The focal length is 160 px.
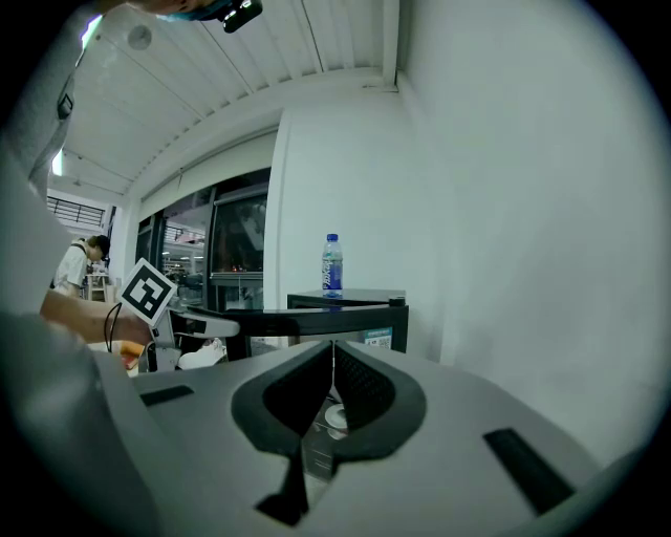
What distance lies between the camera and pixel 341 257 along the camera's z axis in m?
0.531

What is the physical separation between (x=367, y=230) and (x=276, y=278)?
1.996 feet

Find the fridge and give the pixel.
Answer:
(368, 305)

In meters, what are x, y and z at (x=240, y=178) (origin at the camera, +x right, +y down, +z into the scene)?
(-0.978, -0.871, 1.341)

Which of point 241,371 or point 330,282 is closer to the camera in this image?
point 241,371

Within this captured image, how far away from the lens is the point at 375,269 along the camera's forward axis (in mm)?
825

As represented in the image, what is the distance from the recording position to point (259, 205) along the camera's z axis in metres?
1.337

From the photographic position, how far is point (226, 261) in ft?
4.504

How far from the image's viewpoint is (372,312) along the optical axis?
31.5cm

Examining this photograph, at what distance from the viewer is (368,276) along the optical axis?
830mm

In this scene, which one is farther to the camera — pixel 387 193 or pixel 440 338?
pixel 387 193

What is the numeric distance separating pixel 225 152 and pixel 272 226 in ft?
4.738

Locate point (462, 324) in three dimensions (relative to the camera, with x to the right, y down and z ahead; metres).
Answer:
(0.564, 0.269, 0.572)

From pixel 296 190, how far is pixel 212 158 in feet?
5.192

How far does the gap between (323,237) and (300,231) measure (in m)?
0.154

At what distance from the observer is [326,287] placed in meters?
0.516

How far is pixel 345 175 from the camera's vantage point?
897 mm

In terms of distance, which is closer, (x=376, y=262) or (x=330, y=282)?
(x=330, y=282)
